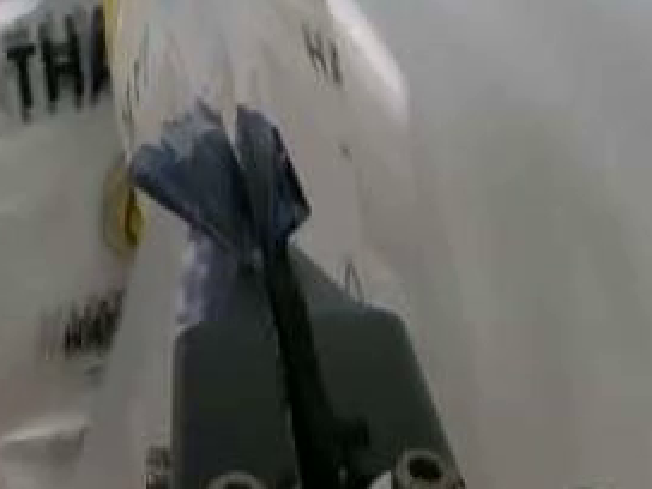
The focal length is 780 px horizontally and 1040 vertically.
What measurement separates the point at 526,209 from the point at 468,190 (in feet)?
0.118

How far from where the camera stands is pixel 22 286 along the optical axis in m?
0.520

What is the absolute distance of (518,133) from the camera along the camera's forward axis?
511 millimetres

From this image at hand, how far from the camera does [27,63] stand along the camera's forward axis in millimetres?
496

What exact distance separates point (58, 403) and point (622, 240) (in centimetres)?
38.4

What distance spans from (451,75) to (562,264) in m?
0.114

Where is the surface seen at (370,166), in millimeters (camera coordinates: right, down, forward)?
(22, -32, 446)

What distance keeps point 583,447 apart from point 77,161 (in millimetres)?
368

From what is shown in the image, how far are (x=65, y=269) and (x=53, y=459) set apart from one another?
4.29 inches

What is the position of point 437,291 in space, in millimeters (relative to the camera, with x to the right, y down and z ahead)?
(71, 24, 538)

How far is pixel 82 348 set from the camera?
21.23 inches

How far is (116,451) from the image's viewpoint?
55.4 cm

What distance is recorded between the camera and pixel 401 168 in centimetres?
45.3

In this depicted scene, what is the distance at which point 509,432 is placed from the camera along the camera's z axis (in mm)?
550

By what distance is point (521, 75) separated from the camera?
1.656 feet

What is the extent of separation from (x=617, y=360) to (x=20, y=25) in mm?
420

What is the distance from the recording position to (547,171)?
0.513 meters

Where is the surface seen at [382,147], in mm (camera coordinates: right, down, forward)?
(29, -40, 445)
